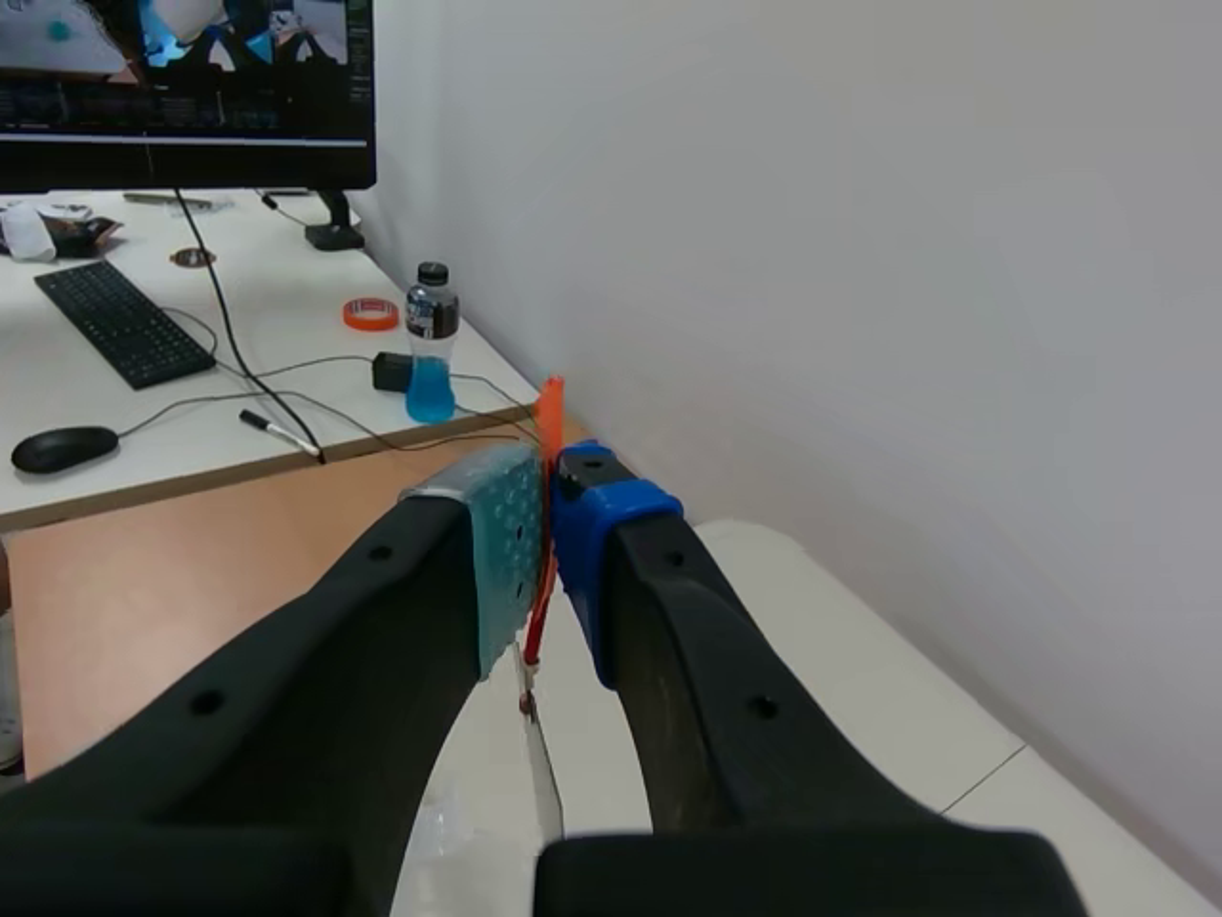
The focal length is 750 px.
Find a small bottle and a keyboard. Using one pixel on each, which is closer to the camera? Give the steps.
Small bottle: at (430, 300), depth ≈ 95.2 cm
Keyboard: at (149, 352), depth ≈ 105.4 cm
Comparison: 95.2 < 105.4
Closer: small bottle
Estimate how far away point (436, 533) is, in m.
0.093
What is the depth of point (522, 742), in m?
0.451
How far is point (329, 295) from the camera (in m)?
1.315
